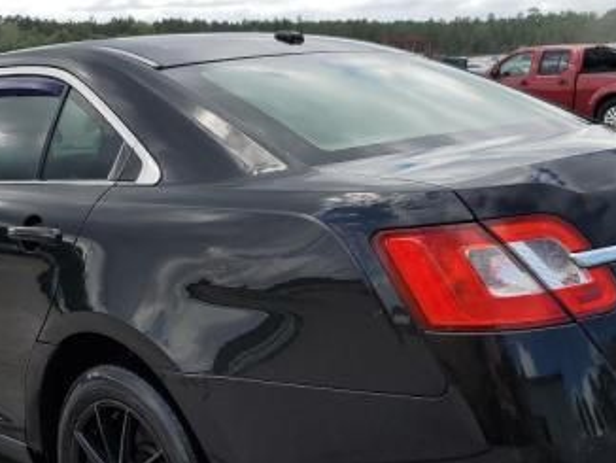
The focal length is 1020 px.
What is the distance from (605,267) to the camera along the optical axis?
7.38ft

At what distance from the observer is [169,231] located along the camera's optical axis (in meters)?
2.68

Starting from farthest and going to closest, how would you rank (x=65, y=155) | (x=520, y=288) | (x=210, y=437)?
(x=65, y=155)
(x=210, y=437)
(x=520, y=288)

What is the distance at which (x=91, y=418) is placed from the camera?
9.77 ft

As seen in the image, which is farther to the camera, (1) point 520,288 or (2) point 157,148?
(2) point 157,148

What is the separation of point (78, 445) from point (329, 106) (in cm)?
127

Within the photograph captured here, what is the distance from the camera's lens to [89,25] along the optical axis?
53516mm

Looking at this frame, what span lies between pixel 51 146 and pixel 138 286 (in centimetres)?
80

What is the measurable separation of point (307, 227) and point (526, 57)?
1867cm

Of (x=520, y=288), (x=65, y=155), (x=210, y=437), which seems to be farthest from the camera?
(x=65, y=155)

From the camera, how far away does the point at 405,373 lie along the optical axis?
2.19m

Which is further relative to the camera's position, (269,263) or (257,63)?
(257,63)

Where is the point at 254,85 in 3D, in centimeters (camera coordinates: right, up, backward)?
(-16, 43, -310)

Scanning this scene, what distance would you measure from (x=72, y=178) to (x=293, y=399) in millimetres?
1170

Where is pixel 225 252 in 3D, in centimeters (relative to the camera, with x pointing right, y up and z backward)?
(-20, -5, -253)

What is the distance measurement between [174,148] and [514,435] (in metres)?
1.27

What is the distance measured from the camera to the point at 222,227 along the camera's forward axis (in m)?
2.56

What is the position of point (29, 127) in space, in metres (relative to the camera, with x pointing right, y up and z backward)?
(-0.93, 0.34, -3.41)

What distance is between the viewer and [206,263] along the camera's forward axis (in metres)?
2.56

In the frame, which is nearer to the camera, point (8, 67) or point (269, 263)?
point (269, 263)

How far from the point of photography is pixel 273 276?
2.41 m

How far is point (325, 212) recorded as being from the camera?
236 cm

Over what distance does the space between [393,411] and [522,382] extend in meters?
0.29
